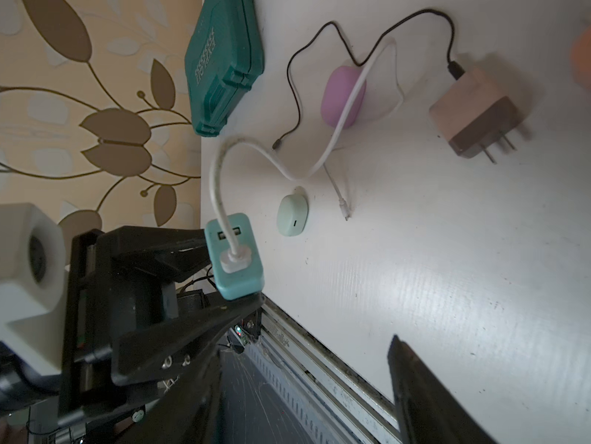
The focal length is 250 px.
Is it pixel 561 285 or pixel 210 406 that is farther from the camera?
pixel 561 285

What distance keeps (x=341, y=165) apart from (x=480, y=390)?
0.231 metres

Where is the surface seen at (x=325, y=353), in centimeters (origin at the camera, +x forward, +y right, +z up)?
(33.6, 4.2, -16.5)

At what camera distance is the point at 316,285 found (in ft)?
1.118

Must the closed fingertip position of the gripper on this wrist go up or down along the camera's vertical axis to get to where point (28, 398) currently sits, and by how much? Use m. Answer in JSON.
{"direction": "down", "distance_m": 0.052}

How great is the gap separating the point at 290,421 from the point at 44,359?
0.378 metres

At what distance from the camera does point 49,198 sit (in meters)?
0.571

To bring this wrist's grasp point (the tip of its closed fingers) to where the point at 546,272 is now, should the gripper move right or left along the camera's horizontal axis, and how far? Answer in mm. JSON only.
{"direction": "right", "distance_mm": 164}

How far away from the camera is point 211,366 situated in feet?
0.306

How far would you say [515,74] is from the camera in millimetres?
164

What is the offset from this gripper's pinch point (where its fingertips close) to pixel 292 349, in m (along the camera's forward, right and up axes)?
(0.292, -0.007, -0.135)

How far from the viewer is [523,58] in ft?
0.526

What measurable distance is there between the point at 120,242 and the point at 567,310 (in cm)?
28.7

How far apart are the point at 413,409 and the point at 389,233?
0.186 m

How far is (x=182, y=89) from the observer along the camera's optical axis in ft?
2.283

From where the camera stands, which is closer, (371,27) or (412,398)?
(412,398)

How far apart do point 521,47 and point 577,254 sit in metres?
0.131

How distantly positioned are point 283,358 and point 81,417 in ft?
1.052

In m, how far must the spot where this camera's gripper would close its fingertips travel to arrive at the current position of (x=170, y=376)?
0.111

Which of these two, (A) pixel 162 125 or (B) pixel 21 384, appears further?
(A) pixel 162 125

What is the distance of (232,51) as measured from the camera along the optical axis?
0.386 meters

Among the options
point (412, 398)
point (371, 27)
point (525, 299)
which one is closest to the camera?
point (412, 398)

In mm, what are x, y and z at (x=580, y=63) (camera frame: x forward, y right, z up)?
(121, 147, 76)

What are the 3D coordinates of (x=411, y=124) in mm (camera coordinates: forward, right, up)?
(225, 108, 84)

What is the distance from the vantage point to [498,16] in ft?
0.556

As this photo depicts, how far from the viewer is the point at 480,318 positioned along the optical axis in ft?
0.633

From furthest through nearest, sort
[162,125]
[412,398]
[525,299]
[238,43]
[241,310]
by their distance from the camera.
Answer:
[162,125], [238,43], [525,299], [241,310], [412,398]
